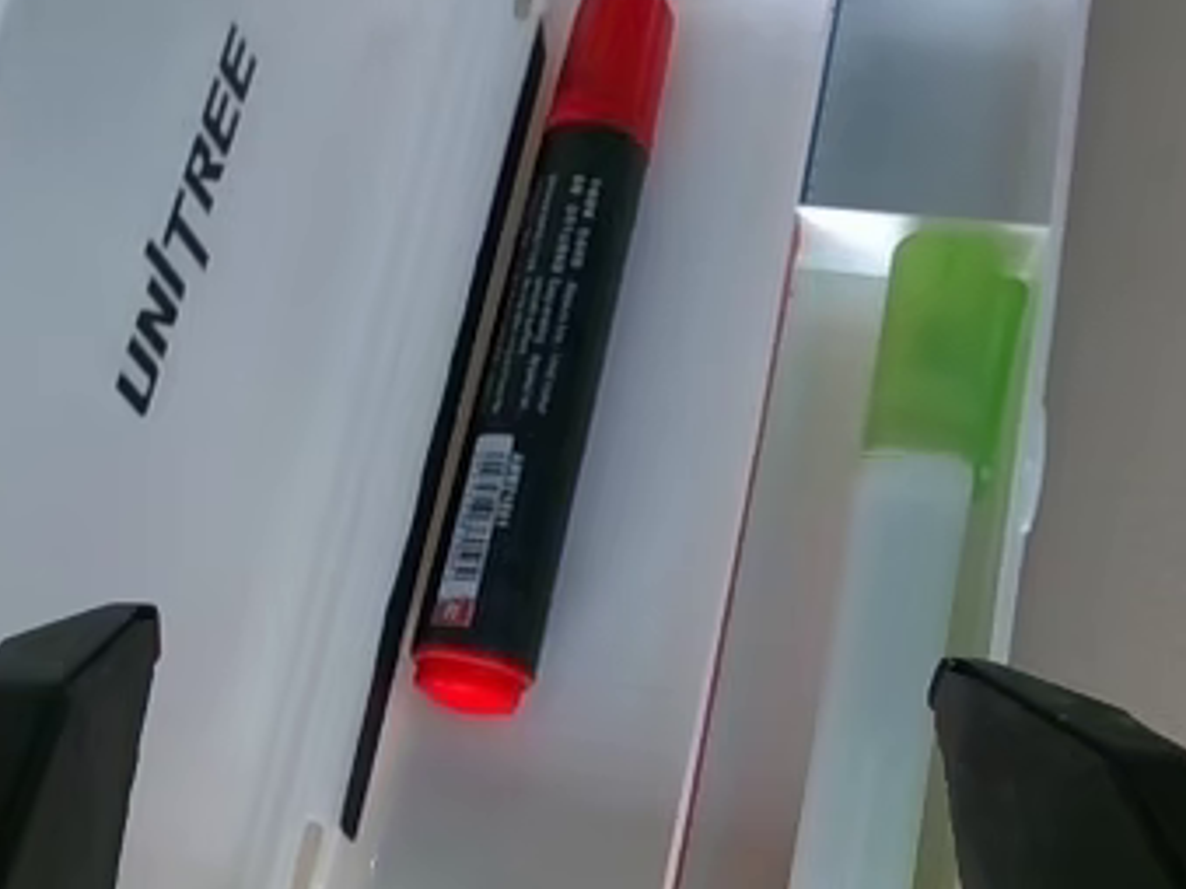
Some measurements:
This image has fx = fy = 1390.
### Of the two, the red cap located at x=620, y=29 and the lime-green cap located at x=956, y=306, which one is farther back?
red cap

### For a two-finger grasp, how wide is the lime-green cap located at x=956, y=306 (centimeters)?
1.8

